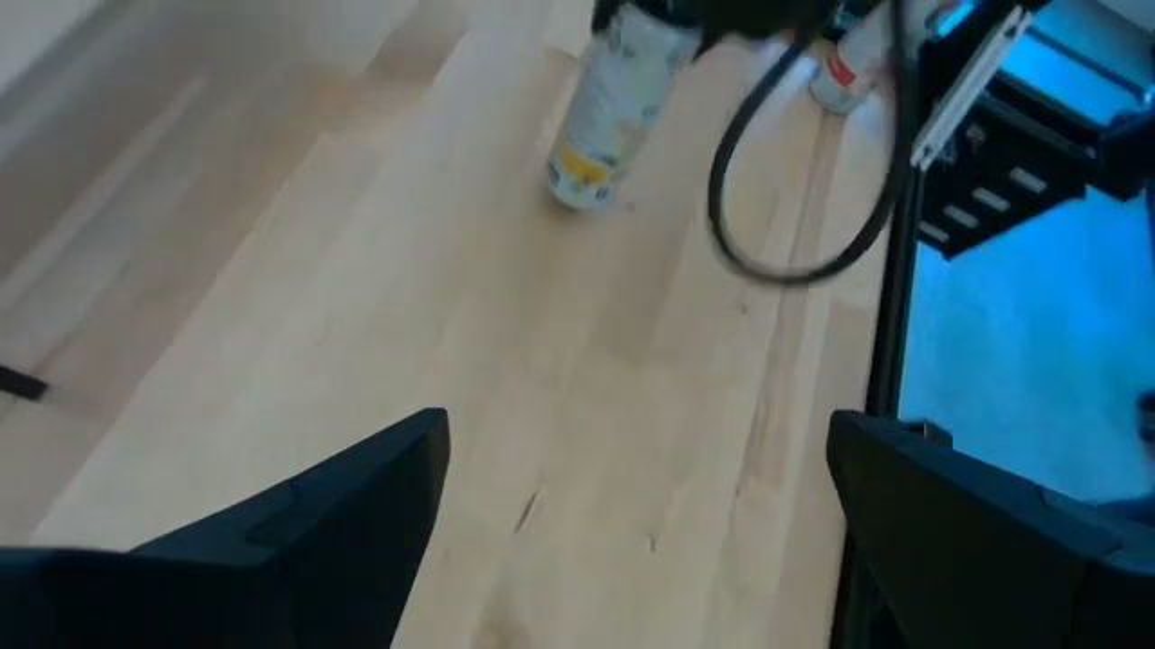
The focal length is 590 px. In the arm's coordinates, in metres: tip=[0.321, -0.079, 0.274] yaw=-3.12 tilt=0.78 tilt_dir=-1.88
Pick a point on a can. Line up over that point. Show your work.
Can: pixel (643, 47)
Where the gripper would land: (461, 524)
Gap right in the picture ≈ 0.062 m
Gap up in the picture ≈ 0.246 m
Picture right, in the arm's axes = (cos(yaw), sin(yaw)) = (cos(-3.12), sin(-3.12)) = (-1.000, -0.022)
Picture up, in the arm's axes = (-sin(yaw), cos(yaw)) = (0.022, -1.000)
Move = gap right × picture right + gap up × picture up = 0.062 × (-1.000, -0.022) + 0.246 × (0.022, -1.000) = (-0.057, -0.247) m
New position = tip + move = (0.321, -0.079) + (-0.057, -0.247) = (0.264, -0.326) m
Length of the move = √((-0.057)² + (-0.247)²) = 0.253 m
Lined up before the move (within 0.02 m)? 0.253 ≥ 0.02, so no
